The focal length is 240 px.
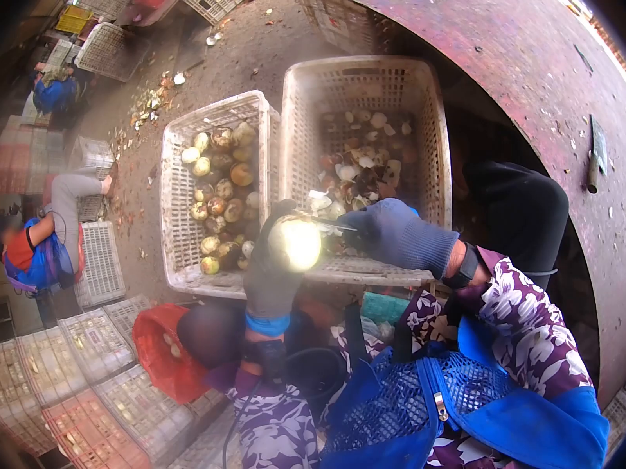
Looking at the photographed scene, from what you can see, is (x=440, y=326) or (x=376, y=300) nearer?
(x=440, y=326)

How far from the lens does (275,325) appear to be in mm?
313

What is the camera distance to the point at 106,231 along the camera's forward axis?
107.7cm

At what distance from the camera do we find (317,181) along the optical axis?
0.72 m

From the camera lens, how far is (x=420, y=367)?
0.23 m

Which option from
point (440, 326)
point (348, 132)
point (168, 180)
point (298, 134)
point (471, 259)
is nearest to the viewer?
point (471, 259)

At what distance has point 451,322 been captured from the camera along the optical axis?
1.080 ft

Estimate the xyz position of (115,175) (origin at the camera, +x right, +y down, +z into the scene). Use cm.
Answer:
(-119.4, -37.9, 107.0)

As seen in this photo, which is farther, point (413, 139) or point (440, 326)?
point (413, 139)

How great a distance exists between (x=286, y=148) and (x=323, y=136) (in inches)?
11.05

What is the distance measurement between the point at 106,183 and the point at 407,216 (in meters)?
1.58

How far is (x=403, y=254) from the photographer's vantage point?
0.27 metres

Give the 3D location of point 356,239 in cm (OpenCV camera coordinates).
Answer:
(5.6, 0.6, 30.5)

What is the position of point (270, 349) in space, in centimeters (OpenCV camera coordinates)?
(-5.2, 14.1, 27.0)

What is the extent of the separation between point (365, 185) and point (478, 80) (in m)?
0.44

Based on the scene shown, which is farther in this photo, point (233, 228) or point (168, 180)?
point (233, 228)

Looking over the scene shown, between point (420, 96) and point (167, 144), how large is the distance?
817mm

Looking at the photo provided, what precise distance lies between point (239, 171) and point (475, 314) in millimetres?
703

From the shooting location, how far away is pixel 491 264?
9.14 inches

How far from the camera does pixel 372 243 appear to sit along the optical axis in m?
0.28

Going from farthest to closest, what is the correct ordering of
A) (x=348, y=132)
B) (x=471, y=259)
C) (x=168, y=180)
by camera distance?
(x=348, y=132) → (x=168, y=180) → (x=471, y=259)

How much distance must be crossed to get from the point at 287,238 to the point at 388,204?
4.93 inches

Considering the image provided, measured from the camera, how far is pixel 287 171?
516 millimetres
